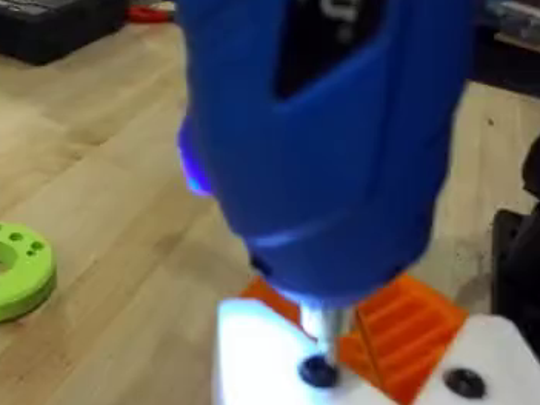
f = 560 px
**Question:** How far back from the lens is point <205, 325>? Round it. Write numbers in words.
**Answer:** thirty-eight centimetres

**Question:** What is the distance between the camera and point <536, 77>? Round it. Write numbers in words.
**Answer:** one hundred forty-four centimetres

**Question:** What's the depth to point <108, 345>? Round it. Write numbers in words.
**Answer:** thirty-five centimetres

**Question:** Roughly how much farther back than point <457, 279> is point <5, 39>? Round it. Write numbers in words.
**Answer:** nineteen centimetres

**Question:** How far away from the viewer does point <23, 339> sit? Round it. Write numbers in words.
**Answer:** thirty-four centimetres

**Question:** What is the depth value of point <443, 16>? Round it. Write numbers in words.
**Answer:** eight centimetres

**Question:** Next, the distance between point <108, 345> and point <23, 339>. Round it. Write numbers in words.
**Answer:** five centimetres

